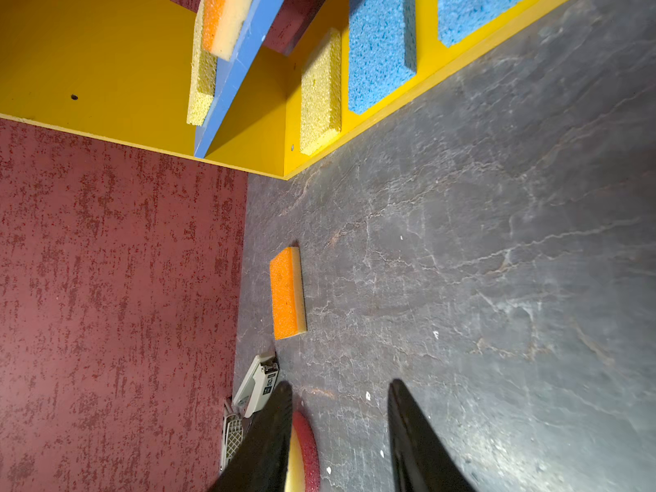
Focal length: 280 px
[request] Relative to the hand, does the orange sponge fall on the left or right?
[reply] left
